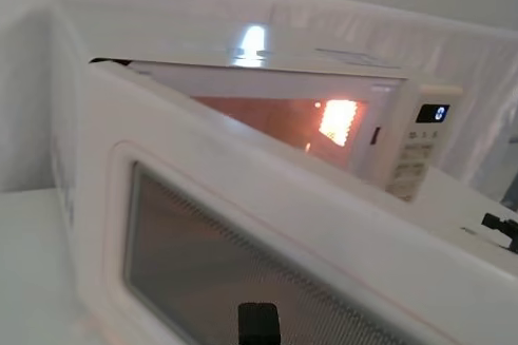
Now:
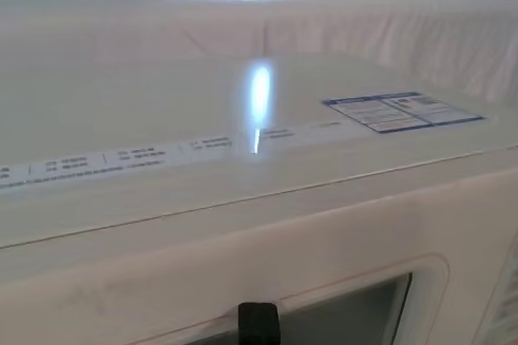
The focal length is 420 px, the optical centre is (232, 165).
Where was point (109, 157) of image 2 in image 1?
[220, 49]
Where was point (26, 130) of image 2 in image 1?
[166, 33]
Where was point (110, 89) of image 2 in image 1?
[192, 24]
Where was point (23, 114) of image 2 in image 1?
[156, 26]
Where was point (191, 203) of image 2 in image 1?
[269, 67]
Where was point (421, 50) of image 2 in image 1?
[373, 42]
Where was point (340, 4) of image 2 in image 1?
out of view
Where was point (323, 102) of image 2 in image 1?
[316, 49]
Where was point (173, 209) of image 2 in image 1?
[262, 67]
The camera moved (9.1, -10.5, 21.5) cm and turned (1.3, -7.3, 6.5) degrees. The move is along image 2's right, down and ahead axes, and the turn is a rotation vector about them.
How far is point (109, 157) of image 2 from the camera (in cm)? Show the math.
In image 1: (220, 49)
Lens distortion: small
With the camera's turn undone = (220, 49) rotated by (-1.3, 7.3, -6.5) degrees = (261, 58)
Shift in x = 261 - 109 = 152 px
Pixels from centre = 261 - 232 = 29 px
Depth = (focal length * move right - pixels from centre * move ahead) / shift = (420 * 9.1 - 29 * 21.5) / 152 = (3822 - 623.5) / 152 = 3198.5 / 152 = 21.0 cm
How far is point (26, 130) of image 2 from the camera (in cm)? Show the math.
In image 1: (166, 33)
Lens distortion: small
With the camera's turn undone = (166, 33) rotated by (-1.3, 7.3, -6.5) degrees = (207, 50)
Shift in x = 207 - 26 = 181 px
Pixels from centre = 207 - 232 = -25 px
Depth = (focal length * move right - pixels from centre * move ahead) / shift = (420 * 9.1 - (-25) * 21.5) / 181 = (3822 - (-537.5)) / 181 = 4359.5 / 181 = 24.1 cm
